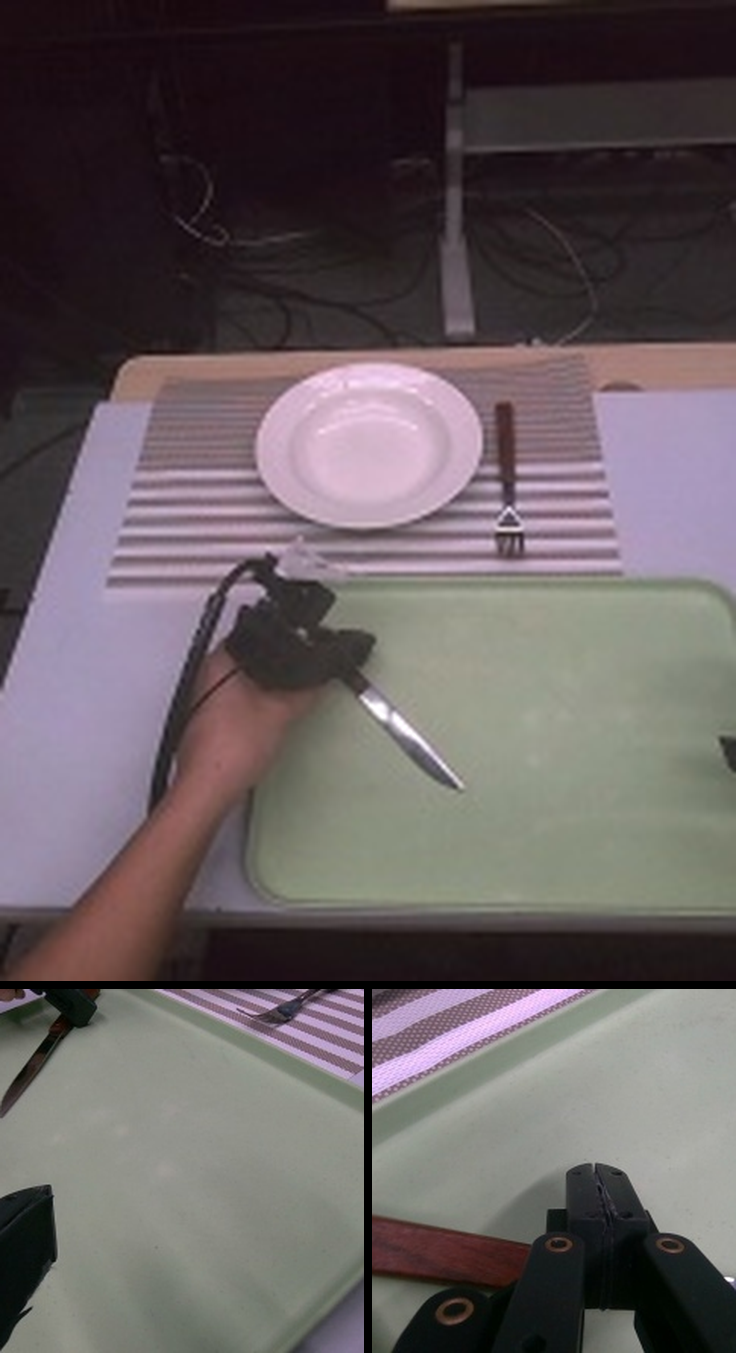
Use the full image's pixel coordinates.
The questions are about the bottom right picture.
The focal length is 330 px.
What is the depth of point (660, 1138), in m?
0.129
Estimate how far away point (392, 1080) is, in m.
0.124
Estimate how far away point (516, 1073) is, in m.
0.130
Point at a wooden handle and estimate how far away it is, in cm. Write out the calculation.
Pixel: (425, 1251)
Edges: (420, 1278), (426, 1226)
Apparent size = sqrt((426 - 420)^2 + (1278 - 1226)^2) = 52 px
Physical size: about 1.5 cm
Depth = focal length * physical size / apparent size = 330 * 1.5 / 52 = 9.5 cm
